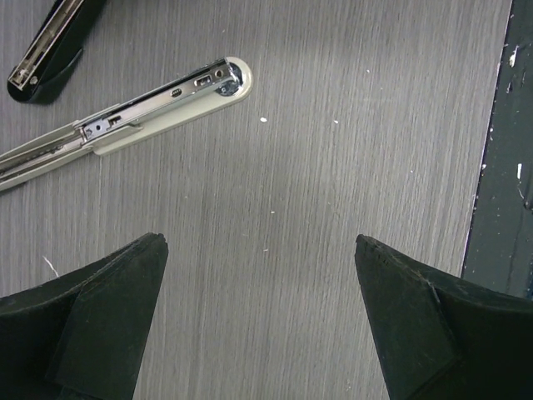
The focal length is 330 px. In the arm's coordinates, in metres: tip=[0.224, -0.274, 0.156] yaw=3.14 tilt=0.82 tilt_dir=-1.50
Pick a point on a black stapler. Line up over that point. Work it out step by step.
Black stapler: pixel (42, 75)
Spot straight below the gripper: (274, 213)
Gap right in the picture: about -0.186 m
Gap up in the picture: about 0.114 m
Picture right, in the arm's axes = (cos(yaw), sin(yaw)) = (cos(3.14), sin(3.14)) = (-1.000, 0.002)
Picture up, in the arm's axes = (-sin(yaw), cos(yaw)) = (-0.002, -1.000)
Move = gap right * picture right + gap up * picture up = -0.186 * (-1.000, 0.002) + 0.114 * (-0.002, -1.000) = (0.186, -0.114) m
Target = tip + move = (0.224, -0.274) + (0.186, -0.114) = (0.410, -0.388) m
Distance to move = sqrt(0.186^2 + (-0.114)^2) = 0.218 m
Already lined up (within 0.02 m)? 0.218 >= 0.02, so no
